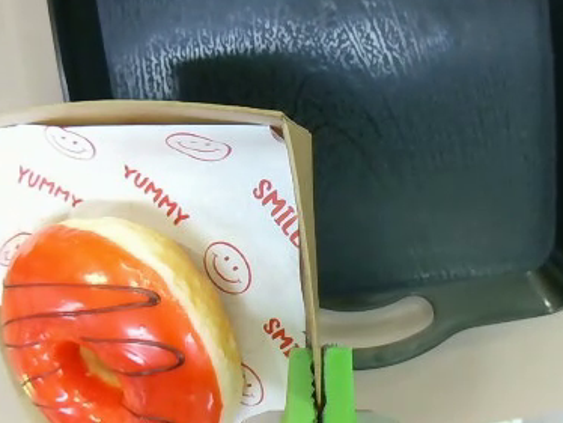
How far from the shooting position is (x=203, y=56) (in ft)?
0.946

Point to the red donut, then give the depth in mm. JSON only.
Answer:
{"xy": [115, 342], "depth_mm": 157}

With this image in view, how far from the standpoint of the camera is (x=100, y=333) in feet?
0.517

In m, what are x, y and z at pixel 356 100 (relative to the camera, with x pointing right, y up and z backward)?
(0.040, 0.061, -0.293)

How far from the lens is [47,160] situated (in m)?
0.151

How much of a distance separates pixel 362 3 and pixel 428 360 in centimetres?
23.1

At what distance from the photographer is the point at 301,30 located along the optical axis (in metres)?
0.282

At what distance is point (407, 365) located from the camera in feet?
1.153

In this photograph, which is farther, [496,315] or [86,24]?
[496,315]

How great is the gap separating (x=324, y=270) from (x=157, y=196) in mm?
191

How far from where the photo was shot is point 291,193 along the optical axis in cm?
14.3

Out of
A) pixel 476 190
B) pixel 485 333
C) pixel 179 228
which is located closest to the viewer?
pixel 179 228

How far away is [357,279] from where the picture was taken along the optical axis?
328 millimetres

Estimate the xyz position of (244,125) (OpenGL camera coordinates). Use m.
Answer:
(-0.009, 0.022, -0.137)

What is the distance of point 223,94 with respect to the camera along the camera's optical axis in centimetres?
29.5

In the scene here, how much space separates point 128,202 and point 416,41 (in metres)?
0.195

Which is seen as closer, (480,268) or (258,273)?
(258,273)

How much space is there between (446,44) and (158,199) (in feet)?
0.657
